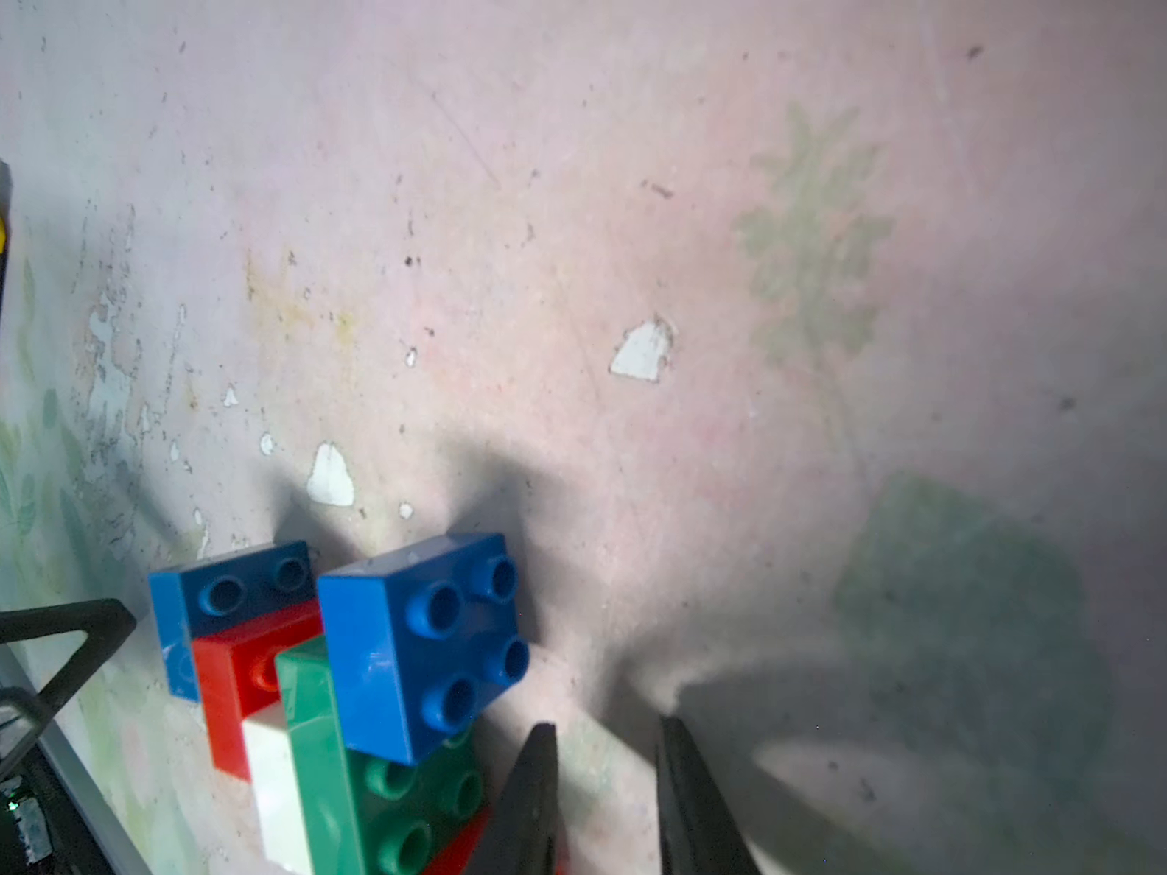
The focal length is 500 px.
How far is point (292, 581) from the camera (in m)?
0.143
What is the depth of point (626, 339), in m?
0.093
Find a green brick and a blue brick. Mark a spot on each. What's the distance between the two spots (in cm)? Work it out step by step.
Green brick: pixel (384, 814), depth: about 10.0 cm
Blue brick: pixel (429, 652), depth: about 8.8 cm
Offset in the image plane: about 3.7 cm
Depth offset = 10.0 - 8.8 = 1.2 cm
Total distance = sqrt(offset in the image plane^2 + depth offset^2) = sqrt(3.7^2 + 1.2^2) = 3.9 cm
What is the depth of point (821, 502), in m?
0.080
